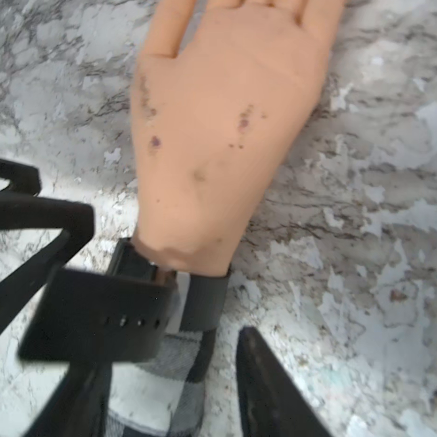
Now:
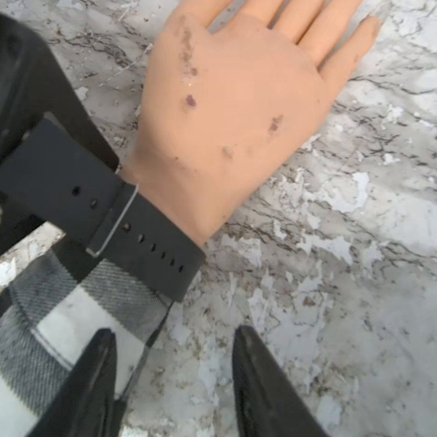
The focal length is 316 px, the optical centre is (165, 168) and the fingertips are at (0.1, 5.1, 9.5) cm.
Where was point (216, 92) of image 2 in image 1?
[179, 117]
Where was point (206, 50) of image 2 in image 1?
[162, 82]
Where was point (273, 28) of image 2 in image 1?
[244, 2]
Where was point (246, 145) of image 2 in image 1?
[217, 158]
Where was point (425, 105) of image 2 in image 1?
out of view
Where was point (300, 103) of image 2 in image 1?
[275, 76]
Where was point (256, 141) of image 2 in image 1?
[227, 150]
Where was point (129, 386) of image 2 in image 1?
[179, 422]
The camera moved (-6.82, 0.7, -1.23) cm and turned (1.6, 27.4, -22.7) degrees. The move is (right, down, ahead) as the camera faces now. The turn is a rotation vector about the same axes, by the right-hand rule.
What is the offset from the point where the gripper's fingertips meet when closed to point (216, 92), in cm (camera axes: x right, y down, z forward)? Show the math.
In image 1: (179, 117)
Lens distortion: small
With the camera's turn undone = (179, 117) rotated by (-1.6, -27.4, 22.7) degrees = (43, 101)
Parallax in x = 43 − 216 = -173 px
Pixels from centre = 43 − 165 = -122 px
Depth = (focal length × move right − pixels from centre × move ahead) ÷ parallax = (316 × (-6.82) − (-122) × (-1.23)) ÷ (-173) = (-2155.12 − 150.06) ÷ (-173) = -2305.18 ÷ (-173) = 13.3 cm
Right of the camera ≈ 2.2 cm
Down from the camera ≈ -3.0 cm
Offset = (right, down, depth) − fingertips = (2.2, -3.0, 13.3) − (0.1, 5.1, 9.5) = (2.1, -8.1, 3.8) cm
Is that point where the fingertips would close? no
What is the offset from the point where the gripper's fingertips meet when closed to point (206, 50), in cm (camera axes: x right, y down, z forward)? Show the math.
In image 1: (162, 82)
Lens distortion: small
With the camera's turn undone = (162, 82) rotated by (-1.6, -27.4, 22.7) degrees = (40, 58)
Parallax in x = 40 − 206 = -166 px
Pixels from centre = 40 − 165 = -125 px
Depth = (focal length × move right − pixels from centre × move ahead) ÷ parallax = (316 × (-6.82) − (-125) × (-1.23)) ÷ (-166) = (-2155.12 − 153.75) ÷ (-166) = -2308.87 ÷ (-166) = 13.9 cm
Right of the camera ≈ 1.8 cm
Down from the camera ≈ -4.8 cm
Offset = (right, down, depth) − fingertips = (1.8, -4.8, 13.9) − (0.1, 5.1, 9.5) = (1.7, -9.9, 4.4) cm
Is that point where the fingertips would close? no
